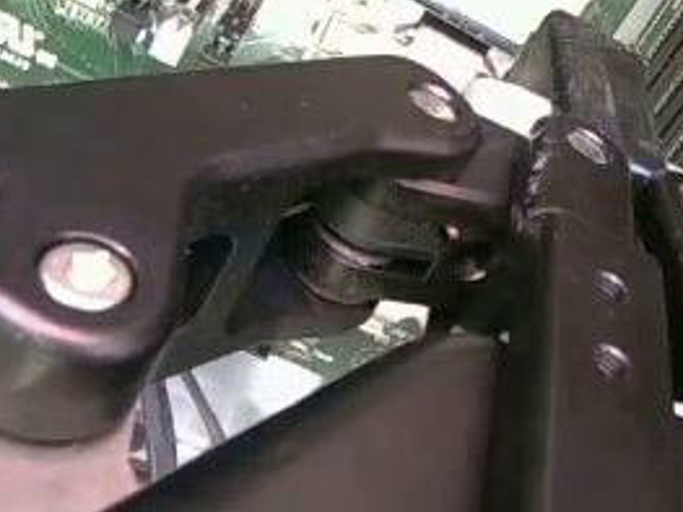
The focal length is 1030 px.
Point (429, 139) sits 106 millimetres from the camera.
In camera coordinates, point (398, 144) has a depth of 103 millimetres.
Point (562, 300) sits 85 millimetres from the camera.
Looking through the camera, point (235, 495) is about 67 millimetres away.
